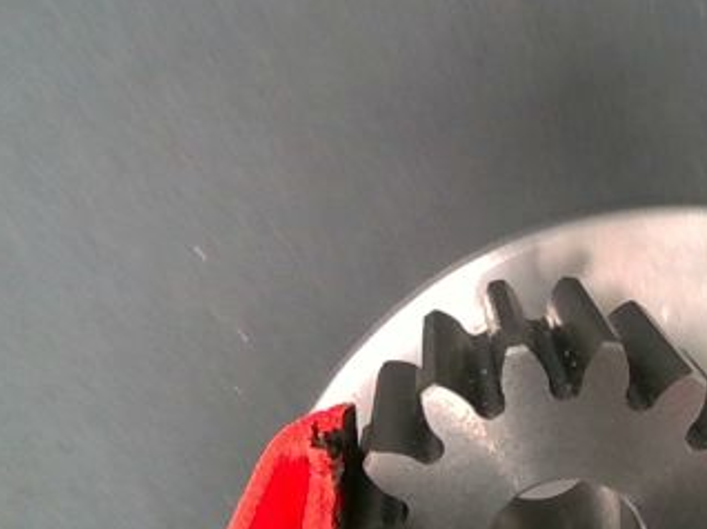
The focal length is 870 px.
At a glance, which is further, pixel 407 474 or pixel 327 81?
pixel 327 81

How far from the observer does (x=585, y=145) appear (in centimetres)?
14.2

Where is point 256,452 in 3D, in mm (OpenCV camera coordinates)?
(-16, 32, 152)

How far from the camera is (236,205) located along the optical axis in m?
0.15

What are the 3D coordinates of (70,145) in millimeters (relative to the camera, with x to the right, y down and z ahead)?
(-45, -19, 146)

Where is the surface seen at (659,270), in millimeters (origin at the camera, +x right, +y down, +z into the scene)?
(50, 1, 138)

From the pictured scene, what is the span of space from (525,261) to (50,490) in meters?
0.09

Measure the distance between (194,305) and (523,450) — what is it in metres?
0.08

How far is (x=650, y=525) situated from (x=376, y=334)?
2.70 inches

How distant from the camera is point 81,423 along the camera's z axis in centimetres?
15.3

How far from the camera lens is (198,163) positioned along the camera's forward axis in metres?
0.15

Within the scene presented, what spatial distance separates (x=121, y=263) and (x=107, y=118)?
0.077 feet

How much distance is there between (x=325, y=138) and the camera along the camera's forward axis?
144 mm

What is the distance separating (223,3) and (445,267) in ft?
0.18

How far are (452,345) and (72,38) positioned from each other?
87 mm

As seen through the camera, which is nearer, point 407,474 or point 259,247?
point 407,474

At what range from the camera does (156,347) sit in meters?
0.15

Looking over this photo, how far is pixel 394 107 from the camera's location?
0.14 m

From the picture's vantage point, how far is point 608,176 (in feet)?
0.47

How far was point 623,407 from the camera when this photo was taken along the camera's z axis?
0.08 meters

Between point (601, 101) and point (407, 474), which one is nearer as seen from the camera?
point (407, 474)
